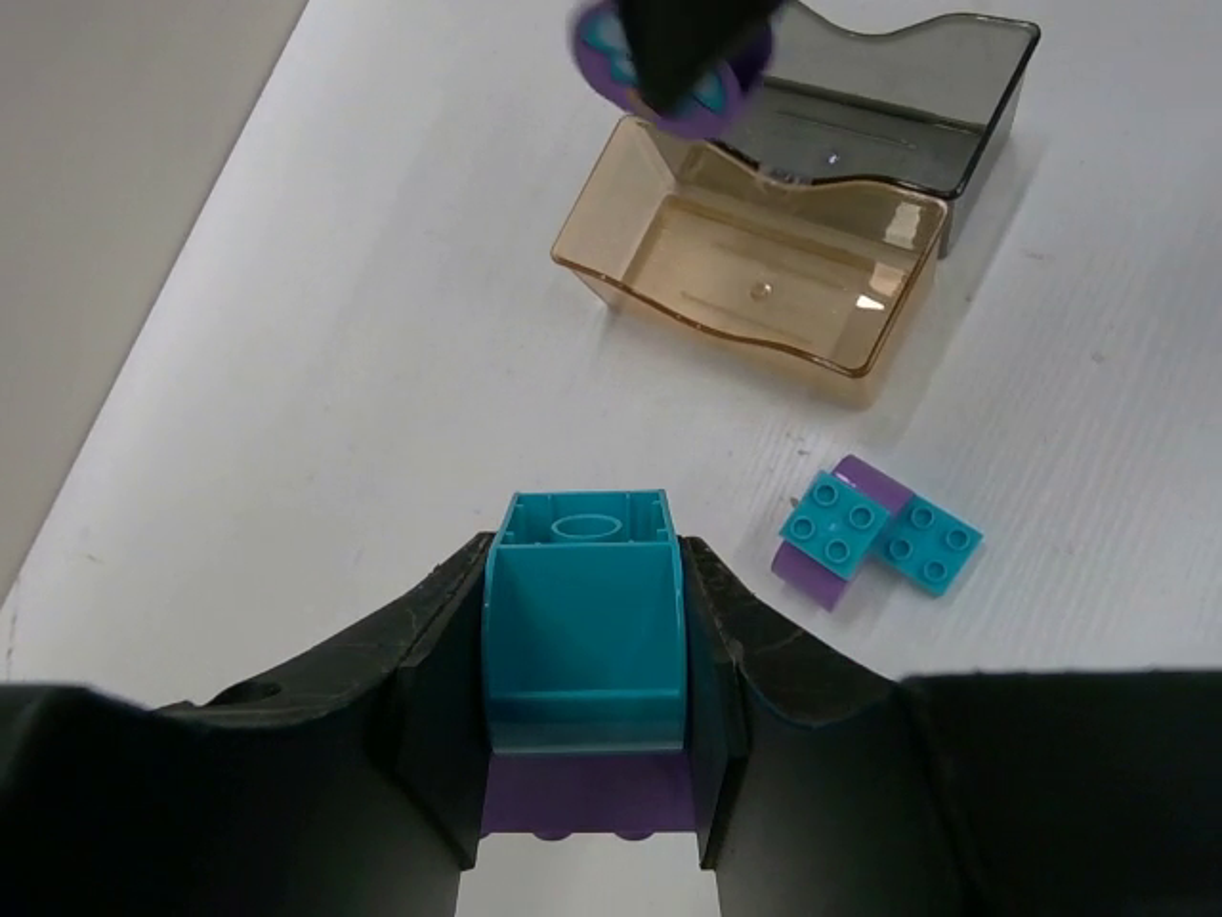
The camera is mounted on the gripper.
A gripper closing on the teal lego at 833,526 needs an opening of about 3.2 cm.
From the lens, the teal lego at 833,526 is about 29.2 cm away.
